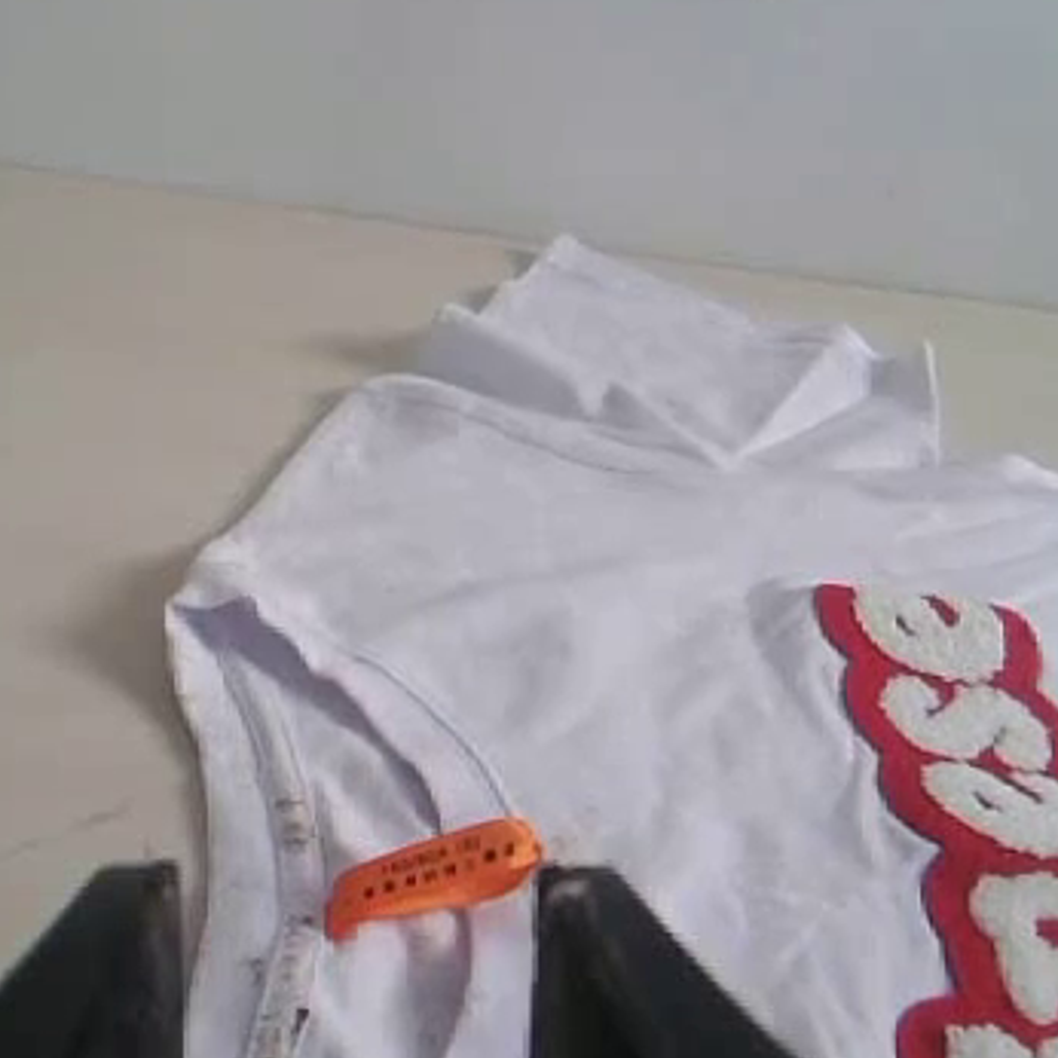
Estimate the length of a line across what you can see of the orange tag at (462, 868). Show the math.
True size ≈ 5.1 cm
Endpoints: (325, 911), (541, 844)
Apparent size = sqrt((541 - 325)^2 + (911 - 844)^2) = 226 px
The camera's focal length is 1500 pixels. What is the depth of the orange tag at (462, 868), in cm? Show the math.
Distance = focal length * true size / apparent size = 1500 * 5.1 / 226 = 33.8 cm
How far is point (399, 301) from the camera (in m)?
0.61
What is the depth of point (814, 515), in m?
0.51
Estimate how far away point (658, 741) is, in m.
0.41
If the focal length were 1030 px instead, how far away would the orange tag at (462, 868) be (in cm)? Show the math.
Distance = focal length * true size / apparent size = 1030 * 5.1 / 226 = 23.2 cm
